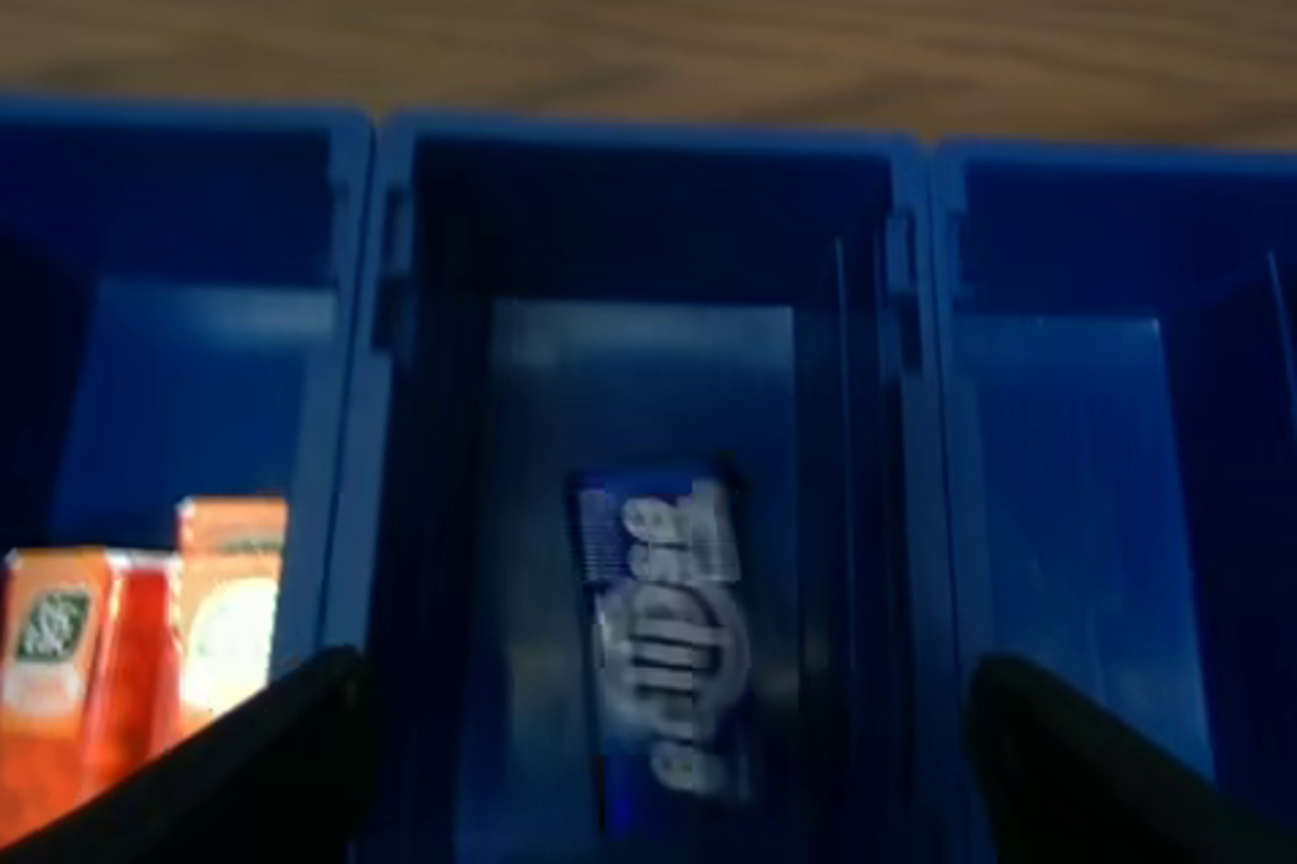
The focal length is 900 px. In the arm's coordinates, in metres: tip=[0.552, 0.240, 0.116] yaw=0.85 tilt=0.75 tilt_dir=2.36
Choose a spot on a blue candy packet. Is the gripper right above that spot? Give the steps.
Blue candy packet: at (668, 633)
Going straight down, the gripper lands at: (664, 635)
Gap right in the picture: about 0.001 m
Gap up in the picture: about 0.001 m
Picture right, in the arm's axes = (cos(yaw), sin(yaw)) = (cos(0.85), sin(0.85)) = (0.660, 0.751)
Picture up, in the arm's axes = (-sin(yaw), cos(yaw)) = (-0.751, 0.660)
Move = gap right * picture right + gap up * picture up = 0.001 * (0.660, 0.751) + 0.001 * (-0.751, 0.660) = (0.000, 0.001) m
Target = tip + move = (0.552, 0.240) + (0.000, 0.001) = (0.552, 0.241) m
Distance to move = sqrt(0.000^2 + 0.001^2) = 0.001 m
Lined up (within 0.02 m)? 0.001 < 0.02, so yes
